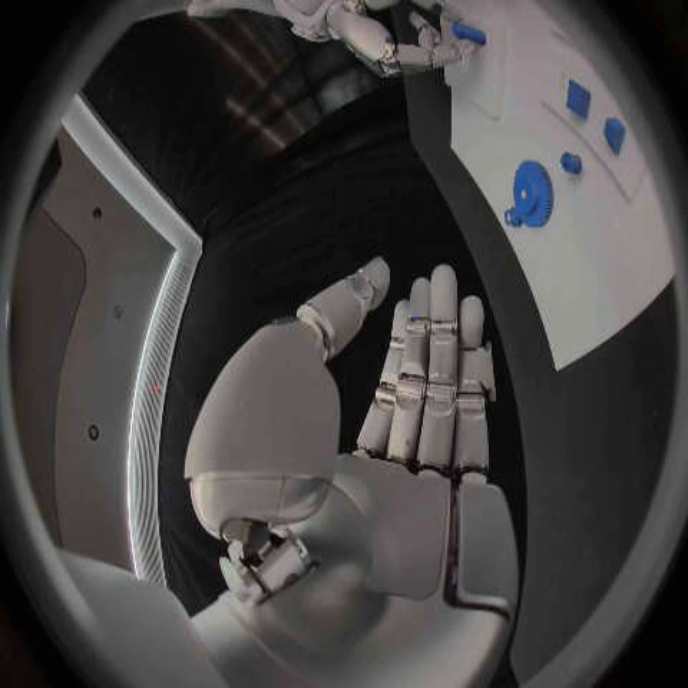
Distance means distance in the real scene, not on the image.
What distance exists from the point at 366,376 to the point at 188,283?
1469 millimetres

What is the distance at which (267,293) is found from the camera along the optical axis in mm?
818

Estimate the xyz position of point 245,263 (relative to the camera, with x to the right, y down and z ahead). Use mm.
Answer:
(-551, -353, 951)

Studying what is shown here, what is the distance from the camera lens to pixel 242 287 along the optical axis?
902 mm

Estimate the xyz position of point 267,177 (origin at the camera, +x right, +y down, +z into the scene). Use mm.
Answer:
(-521, -876, 1045)

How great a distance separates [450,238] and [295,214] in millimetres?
736

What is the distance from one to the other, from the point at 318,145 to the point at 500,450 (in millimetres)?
1376

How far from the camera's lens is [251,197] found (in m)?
1.11

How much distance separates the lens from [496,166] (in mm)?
152

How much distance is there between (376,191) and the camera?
2.494ft

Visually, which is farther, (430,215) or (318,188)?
(318,188)

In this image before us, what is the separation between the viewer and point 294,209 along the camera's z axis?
91.8cm

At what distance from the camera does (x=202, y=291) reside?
3.530 ft

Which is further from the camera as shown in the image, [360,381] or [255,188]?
[255,188]

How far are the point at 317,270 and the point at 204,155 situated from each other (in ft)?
3.56

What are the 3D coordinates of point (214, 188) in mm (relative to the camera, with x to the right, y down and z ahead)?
(-933, -875, 1023)

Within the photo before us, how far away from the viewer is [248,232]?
3.371ft

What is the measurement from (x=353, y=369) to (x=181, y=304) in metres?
1.37

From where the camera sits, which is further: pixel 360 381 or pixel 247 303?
pixel 247 303

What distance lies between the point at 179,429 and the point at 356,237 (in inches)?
49.91

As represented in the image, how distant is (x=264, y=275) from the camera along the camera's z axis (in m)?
0.86
